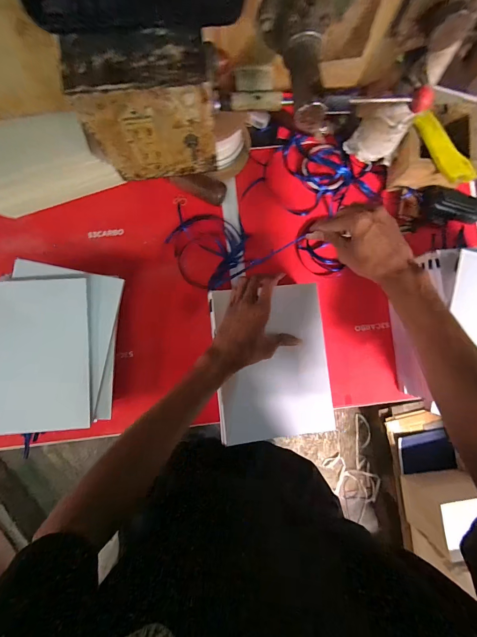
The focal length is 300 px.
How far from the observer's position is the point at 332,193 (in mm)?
559

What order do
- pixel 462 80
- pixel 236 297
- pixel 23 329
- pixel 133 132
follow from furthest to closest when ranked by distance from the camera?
1. pixel 462 80
2. pixel 23 329
3. pixel 236 297
4. pixel 133 132

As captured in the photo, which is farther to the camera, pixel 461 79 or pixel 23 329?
pixel 461 79

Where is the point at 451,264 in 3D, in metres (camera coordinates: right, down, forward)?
(0.307, -0.077, 0.429)

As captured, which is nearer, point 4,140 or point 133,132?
point 133,132

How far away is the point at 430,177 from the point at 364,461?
114.5 cm

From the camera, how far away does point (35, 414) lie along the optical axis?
20.92 inches

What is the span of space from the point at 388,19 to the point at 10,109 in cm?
44.4

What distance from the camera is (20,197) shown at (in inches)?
20.28

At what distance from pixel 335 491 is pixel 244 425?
1039 mm

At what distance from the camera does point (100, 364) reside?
47.4 cm

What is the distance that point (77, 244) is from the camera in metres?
0.560

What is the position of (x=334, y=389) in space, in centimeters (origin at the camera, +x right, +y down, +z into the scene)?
(17.6, 13.0, 54.5)

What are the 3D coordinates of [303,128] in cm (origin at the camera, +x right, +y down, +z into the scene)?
(11.3, -33.1, 51.9)

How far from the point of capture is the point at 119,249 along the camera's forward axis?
0.561 metres

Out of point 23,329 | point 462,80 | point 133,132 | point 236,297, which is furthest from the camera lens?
point 462,80

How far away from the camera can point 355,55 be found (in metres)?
0.338

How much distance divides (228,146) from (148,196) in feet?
0.564

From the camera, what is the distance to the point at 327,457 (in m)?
1.272

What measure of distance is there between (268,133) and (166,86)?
369 mm

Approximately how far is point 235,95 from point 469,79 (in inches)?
60.12

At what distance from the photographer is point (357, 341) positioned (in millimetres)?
546

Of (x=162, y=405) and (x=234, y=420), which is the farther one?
(x=234, y=420)
